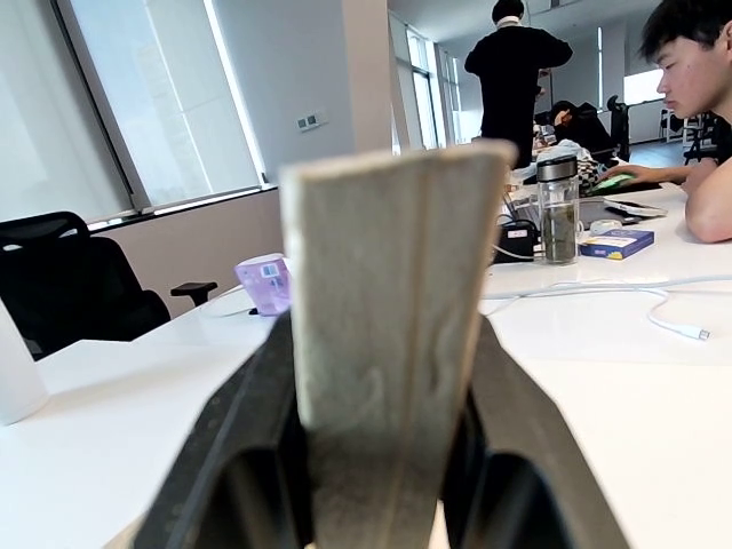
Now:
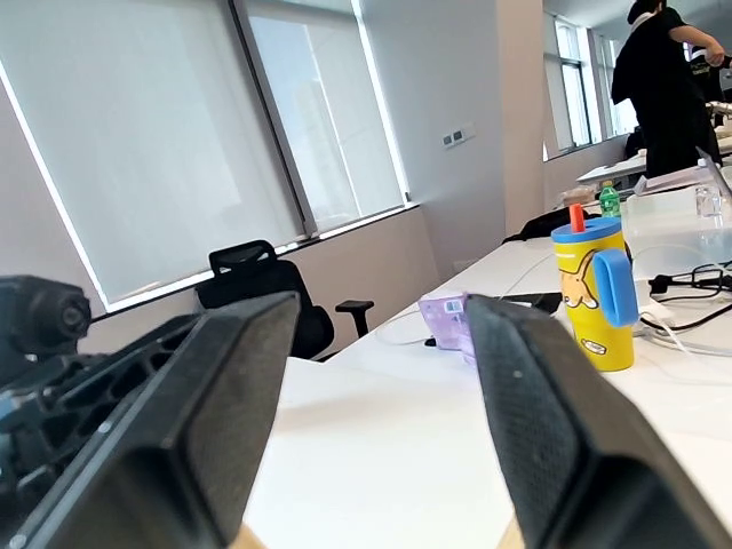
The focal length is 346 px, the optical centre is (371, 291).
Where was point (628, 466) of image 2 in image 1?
on the gripper
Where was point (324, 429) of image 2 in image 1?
[109, 404]
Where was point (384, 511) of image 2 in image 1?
[152, 463]
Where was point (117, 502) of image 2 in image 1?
on the gripper
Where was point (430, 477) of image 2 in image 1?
hidden
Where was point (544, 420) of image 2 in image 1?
on the gripper
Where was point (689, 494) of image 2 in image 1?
on the gripper
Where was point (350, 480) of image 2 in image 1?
[124, 445]
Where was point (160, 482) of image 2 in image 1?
on the gripper
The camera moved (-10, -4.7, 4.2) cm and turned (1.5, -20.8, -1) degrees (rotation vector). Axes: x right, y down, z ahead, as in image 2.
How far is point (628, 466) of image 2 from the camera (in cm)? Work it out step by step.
In image 1: it moves with the camera, so can't triangulate
Depth by eye ≈ 4.9 cm
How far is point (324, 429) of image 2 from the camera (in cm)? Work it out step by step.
In image 1: (109, 404)
Lens distortion: small
With the camera's turn undone = (109, 404) rotated by (-1.5, 20.8, 1) degrees = (267, 391)
Disparity in x = 267 - 324 = -57 px
Pixels from centre = 267 - 371 = -104 px
Depth = (focal length * move right - pixels from centre * move ahead) / disparity = (346 * (-10) - (-104) * 4.2) / (-57) = (-3460 - (-436.8)) / (-57) = -3023.2 / (-57) = 53.0 cm
